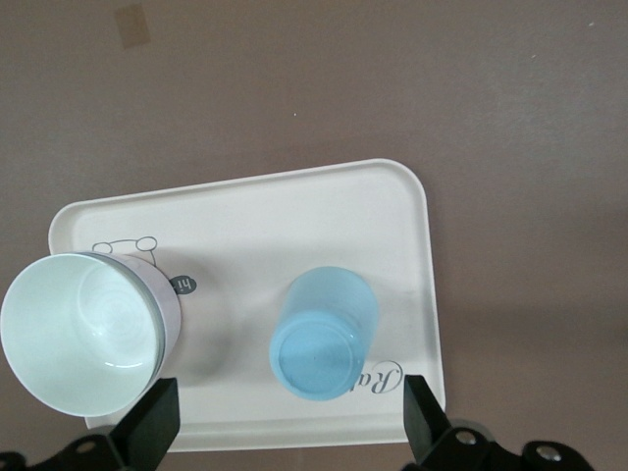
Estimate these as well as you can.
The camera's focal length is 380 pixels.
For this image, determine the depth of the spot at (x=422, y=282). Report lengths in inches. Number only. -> 11.4
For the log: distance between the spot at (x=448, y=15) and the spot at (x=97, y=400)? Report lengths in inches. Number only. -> 15.0
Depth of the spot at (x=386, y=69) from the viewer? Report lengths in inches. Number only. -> 10.8
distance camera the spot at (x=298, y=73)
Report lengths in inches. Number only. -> 11.1
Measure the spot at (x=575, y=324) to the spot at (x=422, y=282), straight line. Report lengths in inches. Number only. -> 4.6
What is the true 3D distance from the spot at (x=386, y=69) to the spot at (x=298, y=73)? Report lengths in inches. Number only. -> 2.5
